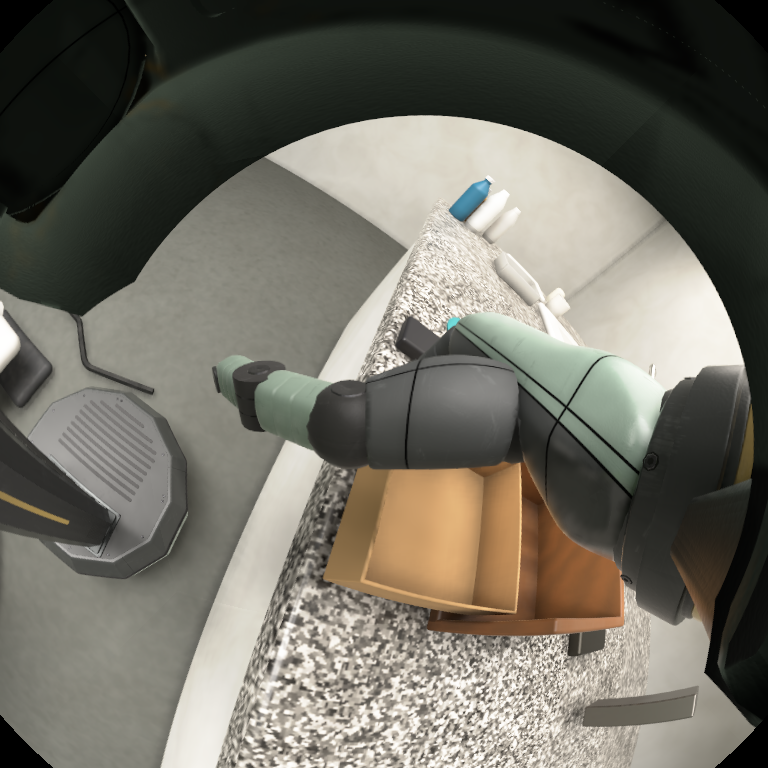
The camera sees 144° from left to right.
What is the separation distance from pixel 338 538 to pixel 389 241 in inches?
118.20

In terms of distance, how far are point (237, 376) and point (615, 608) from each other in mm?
393

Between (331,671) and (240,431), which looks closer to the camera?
(331,671)

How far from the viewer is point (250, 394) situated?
103 mm

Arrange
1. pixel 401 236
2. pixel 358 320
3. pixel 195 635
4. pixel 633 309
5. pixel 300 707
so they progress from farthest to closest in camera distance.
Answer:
pixel 401 236 → pixel 633 309 → pixel 358 320 → pixel 195 635 → pixel 300 707

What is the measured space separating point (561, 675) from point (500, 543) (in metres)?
0.317

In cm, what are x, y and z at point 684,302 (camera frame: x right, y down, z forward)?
(227.9, -61.8, 145.3)

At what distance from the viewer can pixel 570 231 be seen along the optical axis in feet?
7.644

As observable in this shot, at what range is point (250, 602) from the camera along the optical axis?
39.9cm

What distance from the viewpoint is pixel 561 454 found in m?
0.063

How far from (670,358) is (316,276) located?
2512mm

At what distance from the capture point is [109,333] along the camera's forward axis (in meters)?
0.910

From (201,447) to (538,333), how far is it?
117.6 cm

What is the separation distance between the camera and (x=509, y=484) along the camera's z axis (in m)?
0.290

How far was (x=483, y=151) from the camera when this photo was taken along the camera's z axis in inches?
80.93

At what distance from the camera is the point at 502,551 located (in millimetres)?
244

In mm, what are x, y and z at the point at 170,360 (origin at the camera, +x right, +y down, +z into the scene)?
(-886, -98, 1052)

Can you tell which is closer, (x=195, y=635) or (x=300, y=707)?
(x=300, y=707)

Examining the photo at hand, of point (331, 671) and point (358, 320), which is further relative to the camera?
point (358, 320)

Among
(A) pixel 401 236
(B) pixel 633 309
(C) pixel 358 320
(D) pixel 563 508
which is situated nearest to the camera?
(D) pixel 563 508

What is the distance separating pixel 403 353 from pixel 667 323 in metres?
2.448

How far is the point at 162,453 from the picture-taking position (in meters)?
0.679

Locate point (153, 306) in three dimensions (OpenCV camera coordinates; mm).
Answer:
(-1061, -357, 1096)
